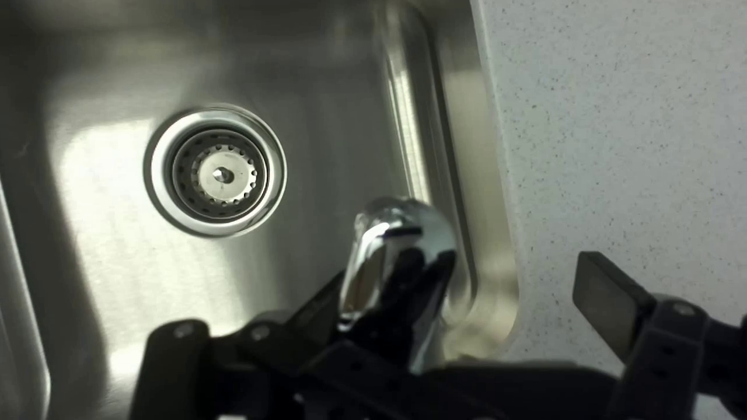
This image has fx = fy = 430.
### How wide is the drain strainer at pixel (219, 158), for grasping purposes?
11.8 cm

### In this picture, how far from the camera is the drain strainer at pixel (219, 158)?
39.9 cm

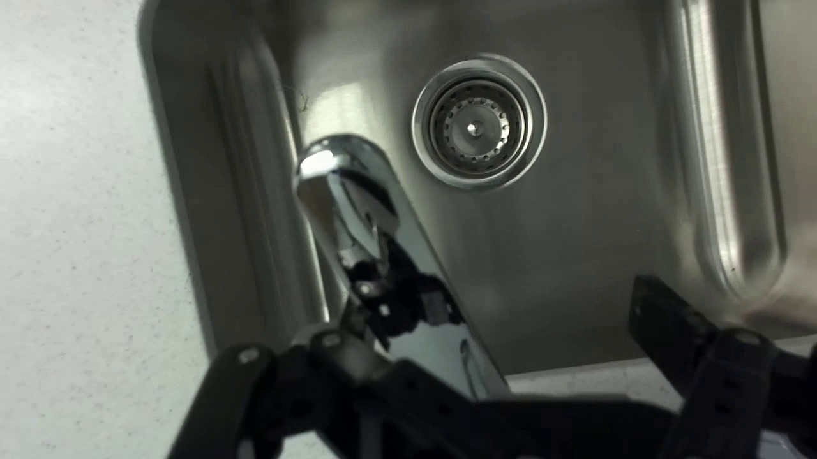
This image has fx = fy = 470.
### In this picture, how far from the camera is the drain strainer at pixel (480, 122)?
42.1 cm

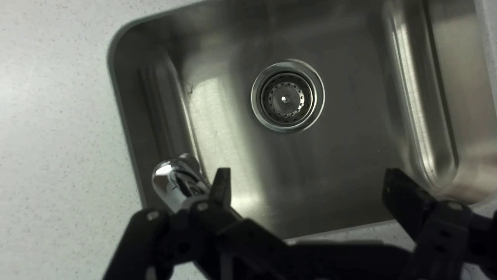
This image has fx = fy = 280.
### In this picture, how far from the camera is the drain strainer at pixel (287, 88)?
46.4 cm

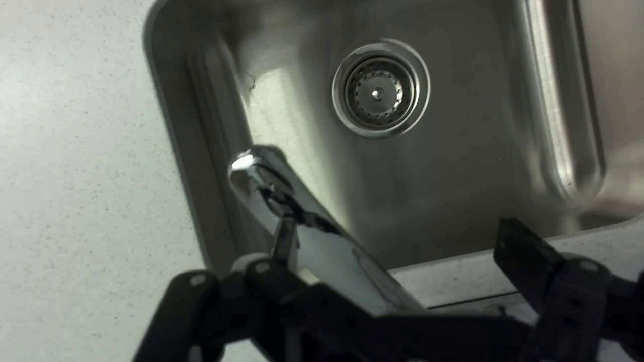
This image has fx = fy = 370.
### In this picture, how far from the camera is the drain strainer at pixel (381, 91)?
45.8 cm

